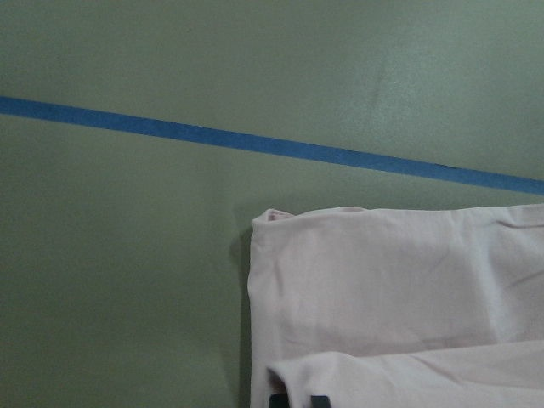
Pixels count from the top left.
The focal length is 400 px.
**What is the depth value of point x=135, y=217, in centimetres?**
Roughly 21.4 cm.

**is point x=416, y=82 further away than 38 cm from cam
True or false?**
False

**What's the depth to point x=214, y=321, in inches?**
It's about 8.2 in away.

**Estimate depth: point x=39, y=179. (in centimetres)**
It's roughly 21.2 cm from the lens.

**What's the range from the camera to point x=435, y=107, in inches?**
Around 10.0 in.

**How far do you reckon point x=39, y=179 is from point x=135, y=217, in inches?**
About 2.2 in.

